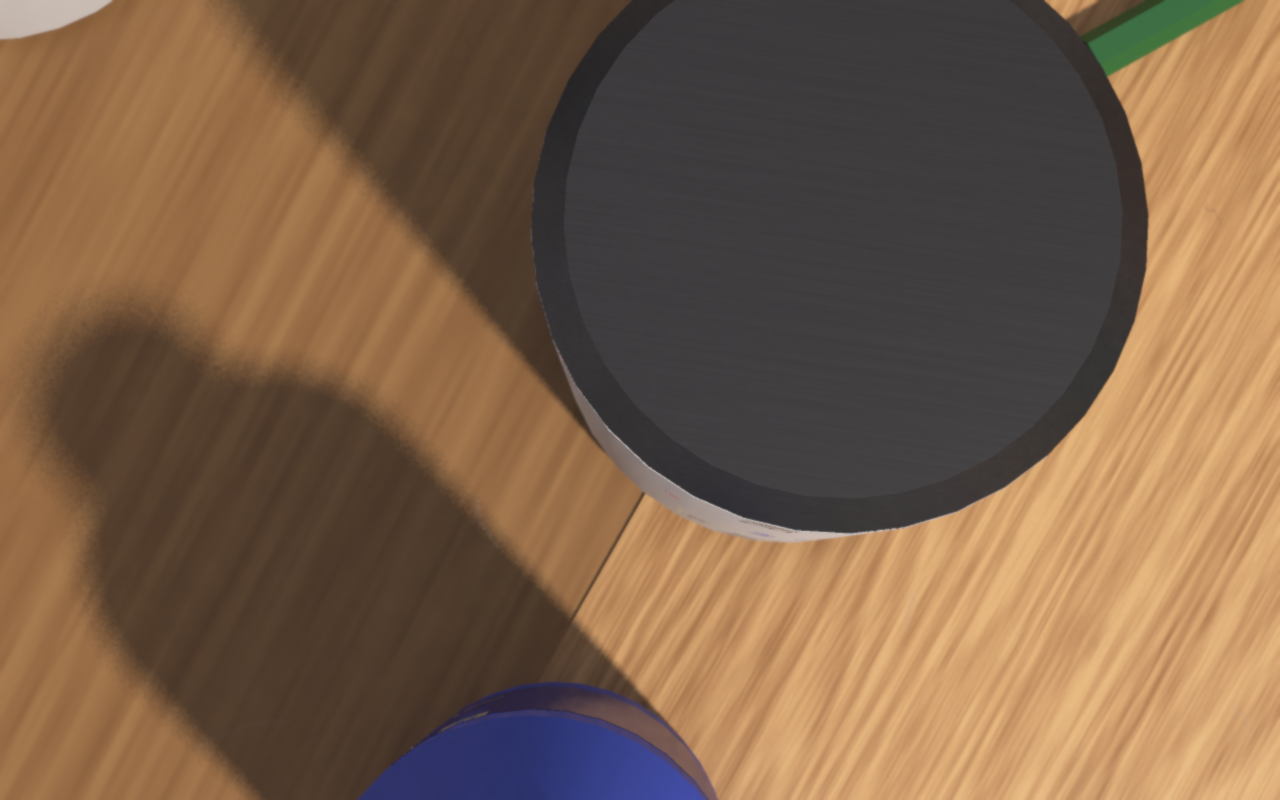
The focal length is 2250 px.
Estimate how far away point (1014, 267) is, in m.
0.265
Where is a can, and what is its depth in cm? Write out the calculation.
Pixel: (836, 253)
Edge pixels: (535, 271), (1145, 271)
Span in pixels = 1145 − 535 = 610 px
Actual span ≈ 7.3 cm
Distance from the camera = focal length × actual span / span in pixels = 2250 × 7.3 / 610 = 26.9 cm
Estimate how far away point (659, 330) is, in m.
0.264
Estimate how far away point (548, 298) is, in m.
0.268
